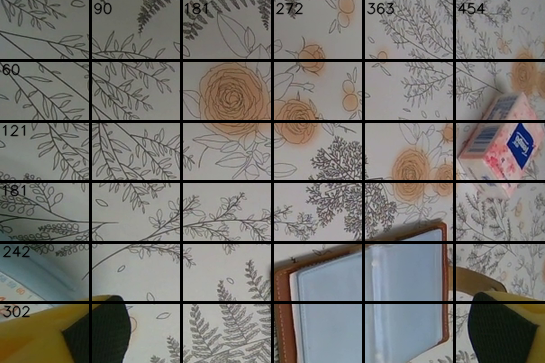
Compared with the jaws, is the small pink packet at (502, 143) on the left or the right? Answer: right
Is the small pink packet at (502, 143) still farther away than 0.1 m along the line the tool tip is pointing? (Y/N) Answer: Y
